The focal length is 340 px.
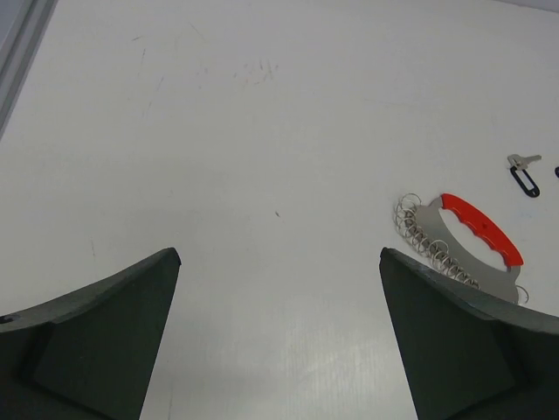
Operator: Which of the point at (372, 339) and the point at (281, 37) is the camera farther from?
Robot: It's the point at (281, 37).
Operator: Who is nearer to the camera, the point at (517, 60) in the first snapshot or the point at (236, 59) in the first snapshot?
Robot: The point at (236, 59) in the first snapshot is closer to the camera.
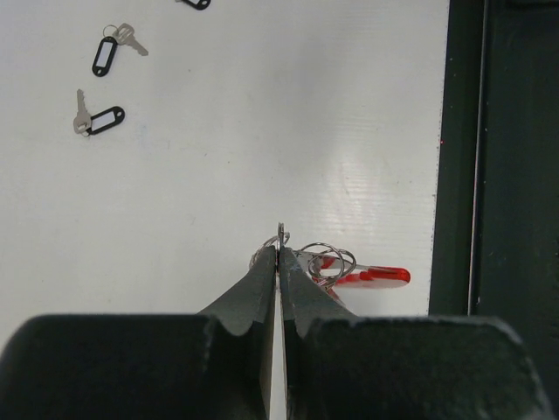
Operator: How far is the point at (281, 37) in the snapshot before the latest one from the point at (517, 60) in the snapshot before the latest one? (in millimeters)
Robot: Straight line: 369 mm.
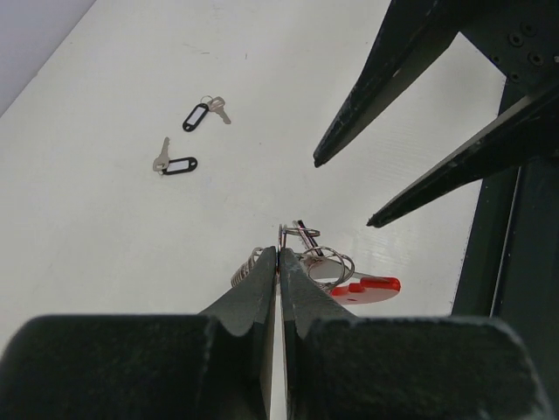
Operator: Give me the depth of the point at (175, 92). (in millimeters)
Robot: I'd estimate 499 mm.
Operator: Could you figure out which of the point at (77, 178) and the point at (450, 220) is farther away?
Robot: The point at (77, 178), I'd say.
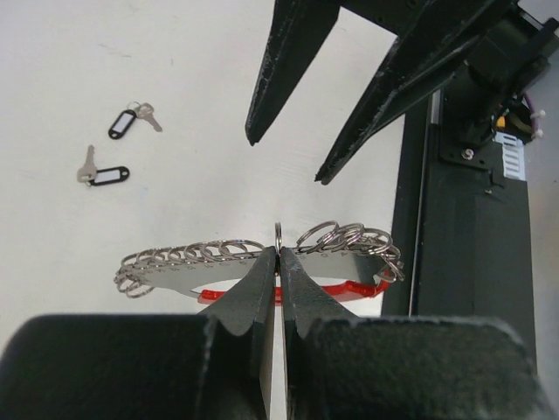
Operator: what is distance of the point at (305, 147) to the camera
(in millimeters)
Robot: Around 450 mm.
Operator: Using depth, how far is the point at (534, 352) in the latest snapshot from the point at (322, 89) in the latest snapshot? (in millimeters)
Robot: About 408 mm.
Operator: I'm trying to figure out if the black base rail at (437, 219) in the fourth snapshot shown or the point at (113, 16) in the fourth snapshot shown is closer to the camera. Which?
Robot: Pretty sure it's the black base rail at (437, 219) in the fourth snapshot shown.
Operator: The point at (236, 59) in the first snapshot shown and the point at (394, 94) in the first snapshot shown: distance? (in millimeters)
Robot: I get 214 mm.
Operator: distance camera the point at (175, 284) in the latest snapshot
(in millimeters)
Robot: Around 193 mm.
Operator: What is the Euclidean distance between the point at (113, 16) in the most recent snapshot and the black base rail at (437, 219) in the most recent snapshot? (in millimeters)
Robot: About 562 mm.
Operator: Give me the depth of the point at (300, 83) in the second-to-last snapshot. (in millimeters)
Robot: Somewhere near 466 mm.
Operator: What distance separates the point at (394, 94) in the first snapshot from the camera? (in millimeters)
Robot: It's about 457 mm away.
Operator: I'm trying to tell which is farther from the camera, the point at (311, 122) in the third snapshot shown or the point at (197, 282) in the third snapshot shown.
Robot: The point at (311, 122) in the third snapshot shown is deeper.
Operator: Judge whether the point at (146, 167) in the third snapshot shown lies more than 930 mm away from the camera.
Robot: No.
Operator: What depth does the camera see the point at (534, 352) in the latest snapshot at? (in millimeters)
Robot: Approximately 360 mm.
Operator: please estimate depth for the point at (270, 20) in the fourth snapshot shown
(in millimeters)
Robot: It's about 541 mm away.
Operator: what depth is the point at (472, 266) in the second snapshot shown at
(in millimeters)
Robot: Looks like 294 mm.
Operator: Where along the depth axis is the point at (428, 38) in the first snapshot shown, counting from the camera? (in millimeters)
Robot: Maybe 508 mm.
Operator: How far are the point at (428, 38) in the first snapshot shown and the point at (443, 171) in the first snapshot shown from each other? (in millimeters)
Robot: I'd say 228 mm.
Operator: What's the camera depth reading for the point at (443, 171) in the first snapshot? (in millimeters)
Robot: About 424 mm from the camera.
